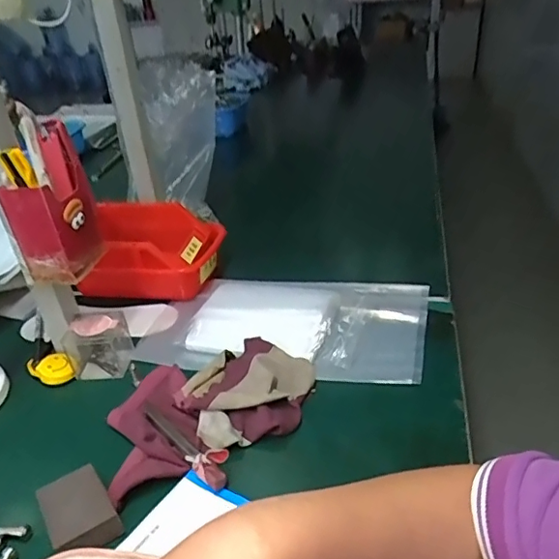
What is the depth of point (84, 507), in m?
0.43
